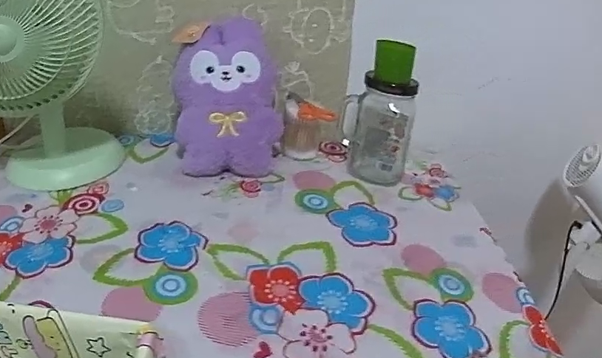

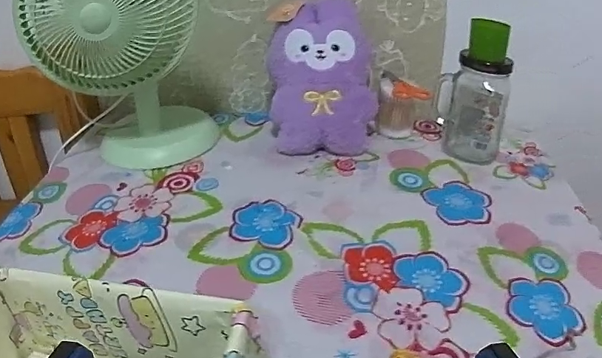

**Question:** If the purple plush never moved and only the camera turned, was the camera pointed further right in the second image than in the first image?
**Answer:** no

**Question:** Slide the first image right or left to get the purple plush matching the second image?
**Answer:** right

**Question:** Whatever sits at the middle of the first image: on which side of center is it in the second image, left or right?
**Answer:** right

